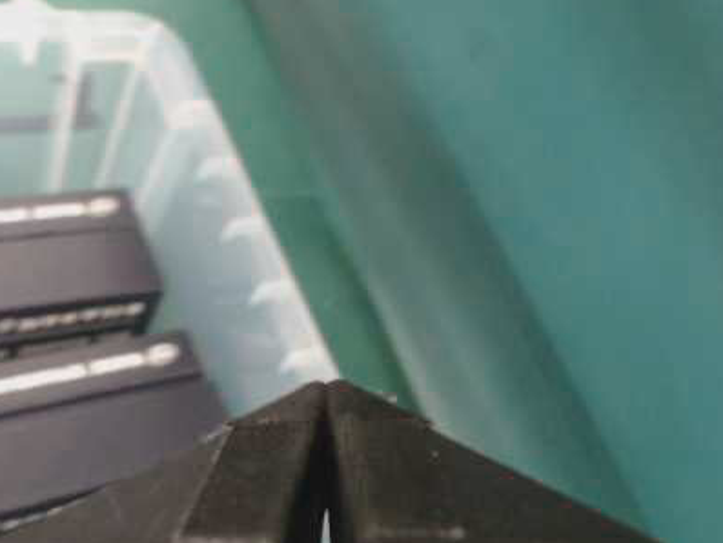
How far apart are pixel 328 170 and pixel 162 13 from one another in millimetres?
153

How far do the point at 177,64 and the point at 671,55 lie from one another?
0.693ft

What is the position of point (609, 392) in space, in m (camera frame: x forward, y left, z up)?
(0.553, -0.115, -0.057)

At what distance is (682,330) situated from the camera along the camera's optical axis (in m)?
0.516

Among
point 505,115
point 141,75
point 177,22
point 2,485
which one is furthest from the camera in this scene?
point 177,22

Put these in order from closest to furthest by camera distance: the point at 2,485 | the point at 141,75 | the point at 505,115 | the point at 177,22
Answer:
1. the point at 2,485
2. the point at 141,75
3. the point at 505,115
4. the point at 177,22

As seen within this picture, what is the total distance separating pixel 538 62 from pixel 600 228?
0.093 metres

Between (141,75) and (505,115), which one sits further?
(505,115)

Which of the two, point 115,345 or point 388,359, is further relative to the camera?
point 388,359

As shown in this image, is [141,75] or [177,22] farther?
[177,22]

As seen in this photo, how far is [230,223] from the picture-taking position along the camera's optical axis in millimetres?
446

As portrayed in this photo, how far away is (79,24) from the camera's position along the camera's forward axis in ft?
1.554

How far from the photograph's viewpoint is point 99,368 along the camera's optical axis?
42.8cm

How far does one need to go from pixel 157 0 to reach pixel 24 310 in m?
0.374

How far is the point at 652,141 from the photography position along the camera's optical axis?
529mm

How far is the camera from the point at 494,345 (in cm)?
61.3

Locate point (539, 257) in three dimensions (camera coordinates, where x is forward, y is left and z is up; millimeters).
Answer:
(592, -89, 7)

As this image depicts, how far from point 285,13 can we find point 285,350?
1.332 ft

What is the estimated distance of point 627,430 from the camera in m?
0.543

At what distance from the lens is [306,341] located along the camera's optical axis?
417mm

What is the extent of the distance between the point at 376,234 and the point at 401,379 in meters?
0.091

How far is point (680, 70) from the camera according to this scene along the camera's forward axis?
516 millimetres

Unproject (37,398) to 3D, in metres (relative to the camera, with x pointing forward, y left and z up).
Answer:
(0.409, 0.113, -0.044)
